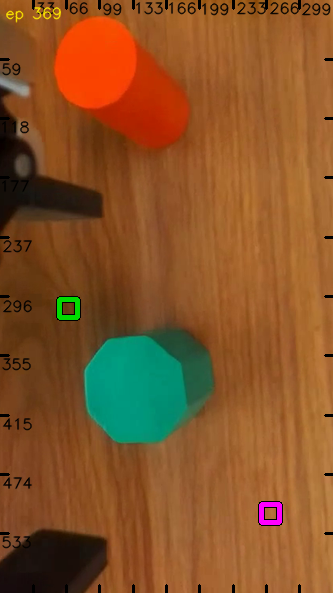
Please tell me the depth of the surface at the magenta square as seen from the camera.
~9.5 inches

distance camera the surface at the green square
~10.7 inches

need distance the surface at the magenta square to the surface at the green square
~4.9 inches

